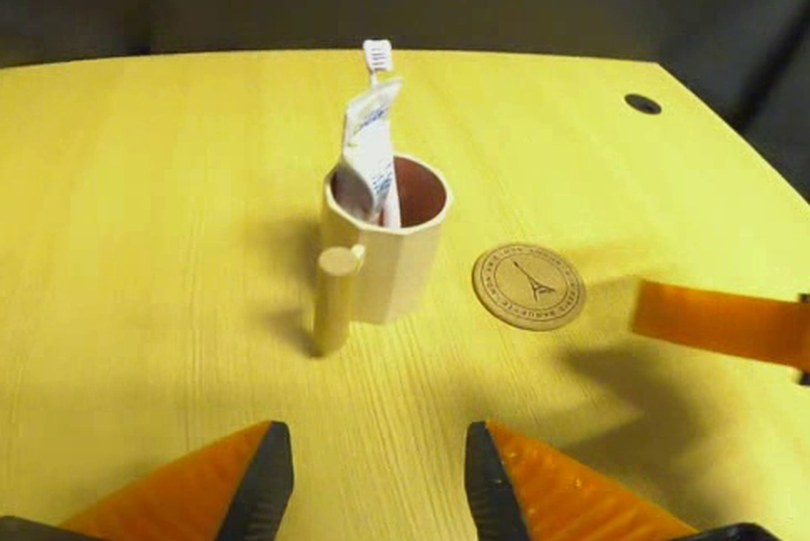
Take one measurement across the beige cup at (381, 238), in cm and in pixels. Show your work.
Real span ≈ 6.9 cm
Edges: (322, 238), (439, 238)
Span in pixels = 439 − 322 = 117 px
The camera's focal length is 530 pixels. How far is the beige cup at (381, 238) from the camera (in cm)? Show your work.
Distance from the camera = focal length × real span ÷ span in pixels = 530 × 6.9 ÷ 117 = 31.3 cm
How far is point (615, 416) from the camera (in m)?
0.310
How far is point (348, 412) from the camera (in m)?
0.296
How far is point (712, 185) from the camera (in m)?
0.538
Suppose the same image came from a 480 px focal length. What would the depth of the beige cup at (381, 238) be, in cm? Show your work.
Distance from the camera = focal length × real span ÷ span in pixels = 480 × 6.9 ÷ 117 = 28.3 cm
